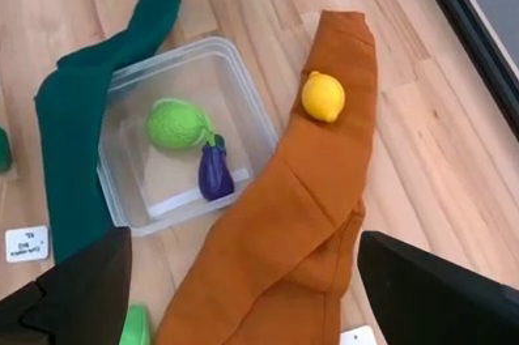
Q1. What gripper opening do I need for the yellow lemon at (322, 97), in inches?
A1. 1.9 in or so.

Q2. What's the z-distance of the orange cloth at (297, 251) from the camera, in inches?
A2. Approximately 15.2 in.

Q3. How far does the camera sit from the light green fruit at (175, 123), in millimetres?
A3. Depth: 434 mm.

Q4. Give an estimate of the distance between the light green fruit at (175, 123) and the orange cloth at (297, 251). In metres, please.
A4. Around 0.174 m.

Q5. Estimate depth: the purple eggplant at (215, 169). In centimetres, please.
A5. Close to 43.1 cm.

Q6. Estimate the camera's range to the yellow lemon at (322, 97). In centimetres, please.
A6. Somewhere near 43.9 cm.

